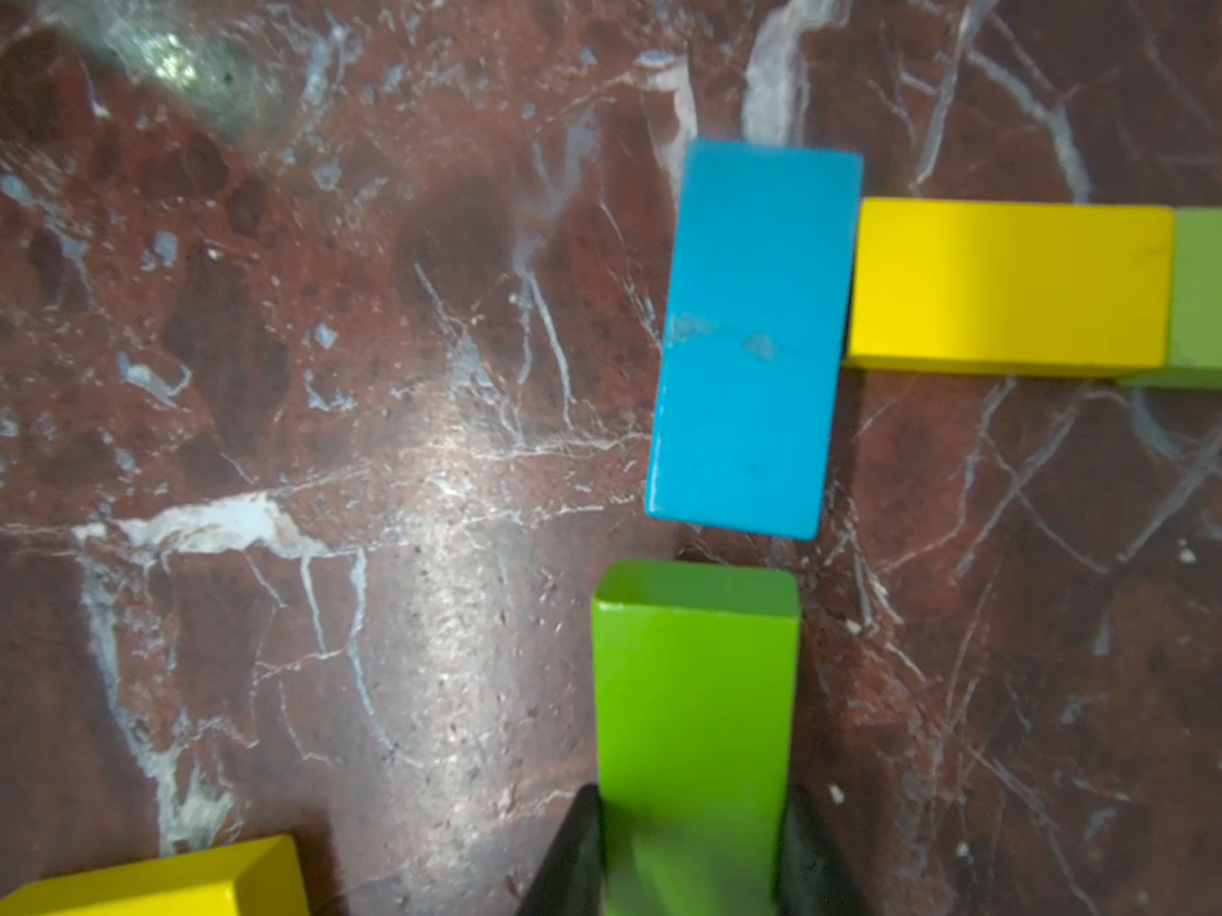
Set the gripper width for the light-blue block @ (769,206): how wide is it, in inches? 1.1 inches.
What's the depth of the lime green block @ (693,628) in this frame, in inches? 3.0 inches.
